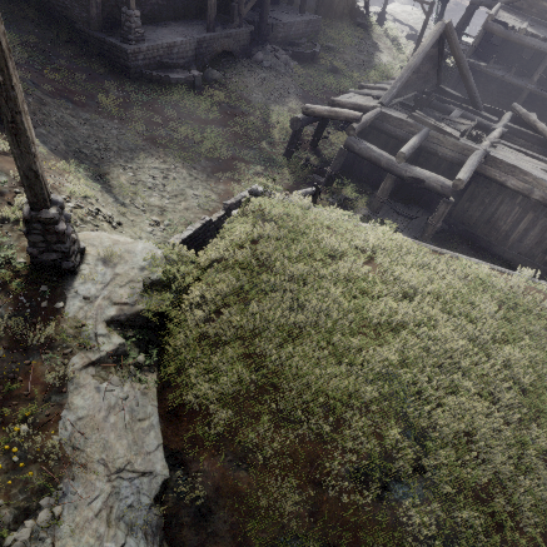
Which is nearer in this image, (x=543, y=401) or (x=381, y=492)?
(x=381, y=492)

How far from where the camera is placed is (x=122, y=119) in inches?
626

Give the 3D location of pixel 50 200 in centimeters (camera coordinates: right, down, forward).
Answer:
(-376, -121, 700)

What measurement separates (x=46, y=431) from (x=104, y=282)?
9.57ft

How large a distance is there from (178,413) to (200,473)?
106 cm

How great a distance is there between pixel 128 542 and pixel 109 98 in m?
16.2

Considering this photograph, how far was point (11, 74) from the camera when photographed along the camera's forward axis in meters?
5.48

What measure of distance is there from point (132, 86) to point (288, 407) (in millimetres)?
16475

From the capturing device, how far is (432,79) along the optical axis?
21549 millimetres

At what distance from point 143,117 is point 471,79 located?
15425 millimetres

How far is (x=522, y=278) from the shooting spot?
10.2 metres

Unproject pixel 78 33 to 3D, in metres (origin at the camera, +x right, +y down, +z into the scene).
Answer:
(-8.55, -10.53, 18.36)

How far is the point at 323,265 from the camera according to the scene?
7.91m

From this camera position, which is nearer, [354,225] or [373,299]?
[373,299]

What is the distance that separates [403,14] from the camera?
47.9 meters

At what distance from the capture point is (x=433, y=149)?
16.0 m

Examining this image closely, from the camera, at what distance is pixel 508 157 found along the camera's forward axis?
15.7 meters

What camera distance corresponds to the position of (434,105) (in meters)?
19.7

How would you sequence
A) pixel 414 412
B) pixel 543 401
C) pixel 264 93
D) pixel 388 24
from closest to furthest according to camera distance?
pixel 414 412
pixel 543 401
pixel 264 93
pixel 388 24

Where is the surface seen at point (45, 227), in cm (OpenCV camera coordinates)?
(-385, -77, 698)

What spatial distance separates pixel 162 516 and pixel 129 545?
1.84 ft

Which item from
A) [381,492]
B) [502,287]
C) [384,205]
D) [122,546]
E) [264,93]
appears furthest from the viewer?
[264,93]
